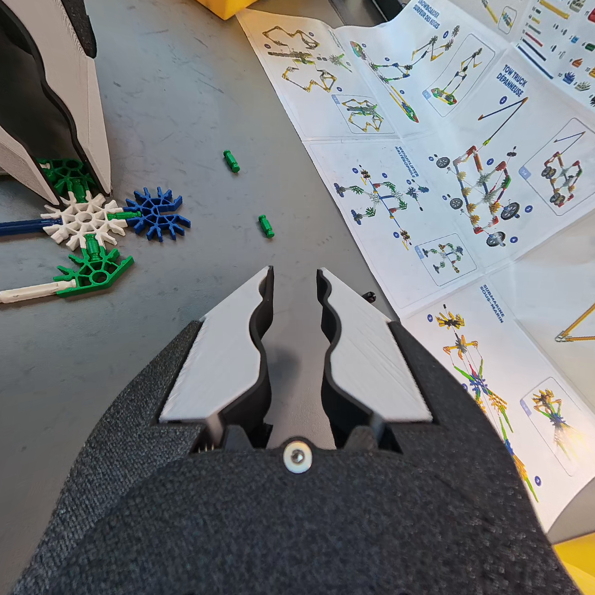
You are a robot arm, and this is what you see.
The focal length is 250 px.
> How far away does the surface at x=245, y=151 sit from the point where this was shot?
The distance from the camera to the surface at x=245, y=151 is 0.209 metres.
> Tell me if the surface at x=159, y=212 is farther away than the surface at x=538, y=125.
no
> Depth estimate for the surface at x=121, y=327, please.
The distance from the camera to the surface at x=121, y=327 is 0.136 metres.
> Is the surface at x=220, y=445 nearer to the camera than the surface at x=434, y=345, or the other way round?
Between the surface at x=434, y=345 and the surface at x=220, y=445, the one more in the foreground is the surface at x=220, y=445.
